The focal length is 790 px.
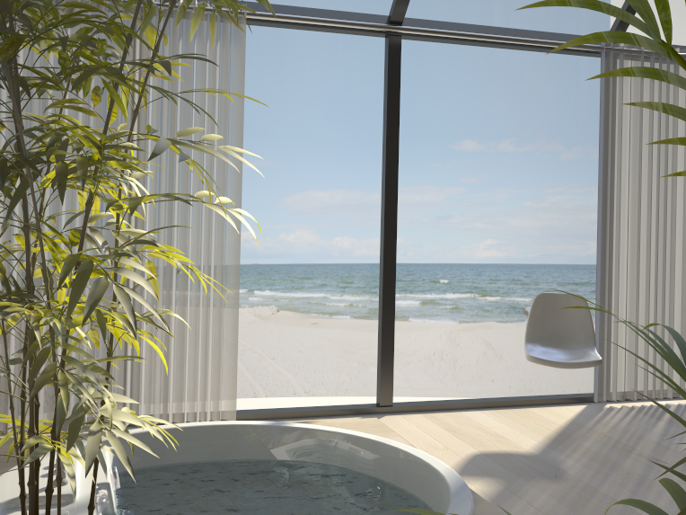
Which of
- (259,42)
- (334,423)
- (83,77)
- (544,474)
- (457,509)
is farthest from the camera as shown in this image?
(259,42)

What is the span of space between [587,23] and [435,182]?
4109mm

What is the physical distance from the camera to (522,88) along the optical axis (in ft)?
48.5

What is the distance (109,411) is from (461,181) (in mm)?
13932

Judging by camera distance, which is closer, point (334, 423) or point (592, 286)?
point (334, 423)

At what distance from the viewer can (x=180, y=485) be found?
10.2 feet

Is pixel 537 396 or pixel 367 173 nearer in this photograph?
pixel 537 396

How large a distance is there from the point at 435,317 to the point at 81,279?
14.0 metres

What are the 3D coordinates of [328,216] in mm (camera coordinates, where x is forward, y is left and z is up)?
(14711, 275, 769)

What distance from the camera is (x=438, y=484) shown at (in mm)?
2894

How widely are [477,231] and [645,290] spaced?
406 inches

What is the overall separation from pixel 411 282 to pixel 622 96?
34.5ft

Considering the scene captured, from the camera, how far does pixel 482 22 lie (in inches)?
580

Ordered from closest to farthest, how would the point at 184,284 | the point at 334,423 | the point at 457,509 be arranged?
the point at 457,509 → the point at 334,423 → the point at 184,284

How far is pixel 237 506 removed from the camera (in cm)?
290

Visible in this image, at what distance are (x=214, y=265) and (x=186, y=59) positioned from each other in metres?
1.02

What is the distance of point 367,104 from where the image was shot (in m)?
14.7

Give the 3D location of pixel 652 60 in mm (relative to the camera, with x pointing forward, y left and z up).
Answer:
(4595, -1809, 1150)

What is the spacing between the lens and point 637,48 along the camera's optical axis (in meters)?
4.60

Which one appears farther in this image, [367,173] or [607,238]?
[367,173]

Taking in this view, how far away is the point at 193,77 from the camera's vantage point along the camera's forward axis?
150 inches

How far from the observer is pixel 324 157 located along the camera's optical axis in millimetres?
14638

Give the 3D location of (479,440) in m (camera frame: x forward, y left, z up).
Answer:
(3.89, -0.66, -0.88)
